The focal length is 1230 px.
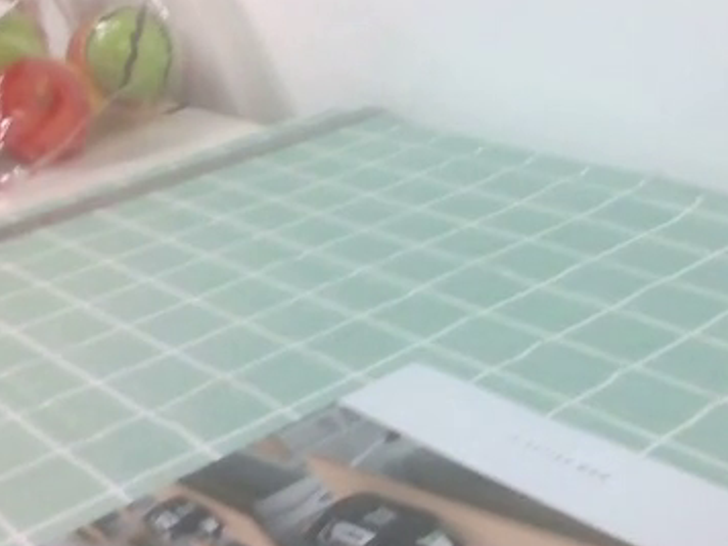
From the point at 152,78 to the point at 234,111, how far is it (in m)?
0.10

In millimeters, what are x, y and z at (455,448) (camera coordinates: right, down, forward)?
(38, 73, 509)

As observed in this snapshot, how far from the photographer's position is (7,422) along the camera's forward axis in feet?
1.94

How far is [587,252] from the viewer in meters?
0.70

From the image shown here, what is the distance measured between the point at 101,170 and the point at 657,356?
57.6cm

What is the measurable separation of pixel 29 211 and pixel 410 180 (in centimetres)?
27.0

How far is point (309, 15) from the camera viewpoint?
1069 millimetres

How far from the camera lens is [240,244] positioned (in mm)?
791

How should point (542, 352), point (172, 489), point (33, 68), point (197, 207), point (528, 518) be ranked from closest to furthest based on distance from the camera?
point (528, 518) → point (172, 489) → point (542, 352) → point (197, 207) → point (33, 68)

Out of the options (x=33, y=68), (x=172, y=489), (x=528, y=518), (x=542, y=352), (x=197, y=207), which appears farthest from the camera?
(x=33, y=68)

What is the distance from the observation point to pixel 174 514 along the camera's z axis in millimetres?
490

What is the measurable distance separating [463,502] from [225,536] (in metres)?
0.09

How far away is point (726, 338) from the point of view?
1.871 feet

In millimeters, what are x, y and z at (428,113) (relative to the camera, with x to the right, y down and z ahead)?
(51, -126, 980)

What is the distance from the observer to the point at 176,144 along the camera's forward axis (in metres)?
1.07

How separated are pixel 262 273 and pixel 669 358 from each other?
0.889ft

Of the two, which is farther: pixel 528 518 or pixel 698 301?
pixel 698 301

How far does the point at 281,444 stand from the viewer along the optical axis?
0.53 m

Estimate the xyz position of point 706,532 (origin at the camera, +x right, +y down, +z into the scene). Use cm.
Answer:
(12.1, 9.2, 42.7)

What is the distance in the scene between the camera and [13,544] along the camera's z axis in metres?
0.49

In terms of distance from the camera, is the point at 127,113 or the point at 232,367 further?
the point at 127,113

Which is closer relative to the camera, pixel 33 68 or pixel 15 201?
pixel 15 201

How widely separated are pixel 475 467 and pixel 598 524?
0.07 m
